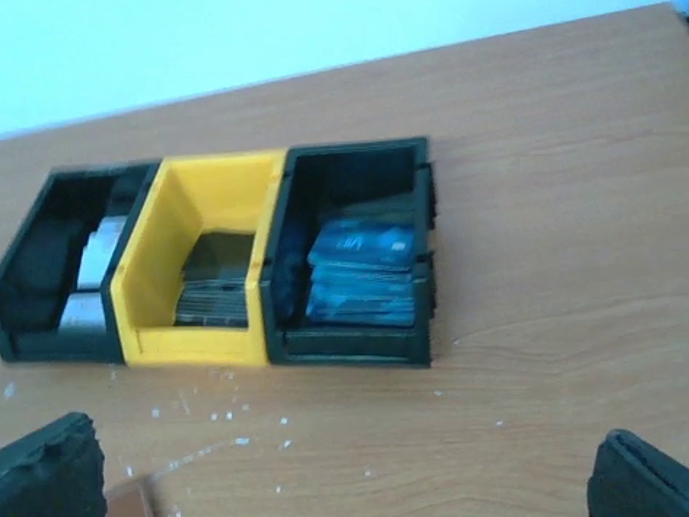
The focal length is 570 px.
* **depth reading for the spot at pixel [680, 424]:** 37 cm
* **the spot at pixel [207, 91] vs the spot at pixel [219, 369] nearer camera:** the spot at pixel [219, 369]
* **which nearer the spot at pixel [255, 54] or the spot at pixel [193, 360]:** the spot at pixel [193, 360]
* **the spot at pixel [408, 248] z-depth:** 48 cm
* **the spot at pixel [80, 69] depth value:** 68 cm
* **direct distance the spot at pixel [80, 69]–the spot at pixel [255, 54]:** 21 cm
